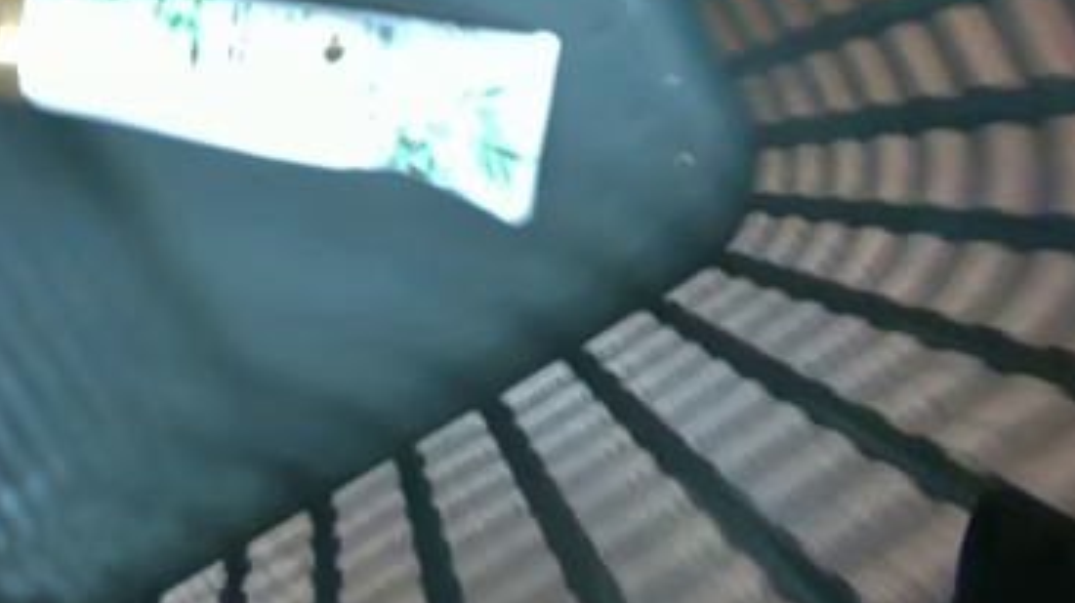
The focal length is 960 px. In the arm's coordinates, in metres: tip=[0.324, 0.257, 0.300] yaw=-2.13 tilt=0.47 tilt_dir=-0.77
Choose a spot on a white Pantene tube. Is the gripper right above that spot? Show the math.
White Pantene tube: at (326, 86)
Going straight down, the gripper lands at: (363, 294)
Gap right in the image ≈ -0.015 m
Gap up in the image ≈ 0.075 m
Image right, in the arm's axes = (cos(yaw), sin(yaw)) = (cos(-2.13), sin(-2.13)) = (-0.531, -0.848)
Image up, in the arm's axes = (-sin(yaw), cos(yaw)) = (0.848, -0.531)
Move = gap right · image right + gap up · image up = -0.015 · (-0.531, -0.848) + 0.075 · (0.848, -0.531) = (0.072, -0.027) m
New position = tip + move = (0.324, 0.257) + (0.072, -0.027) = (0.396, 0.230) m
Length of the move = √(0.072² + (-0.027)²) = 0.077 m
Lined up (within 0.02 m)? 0.077 ≥ 0.02, so no
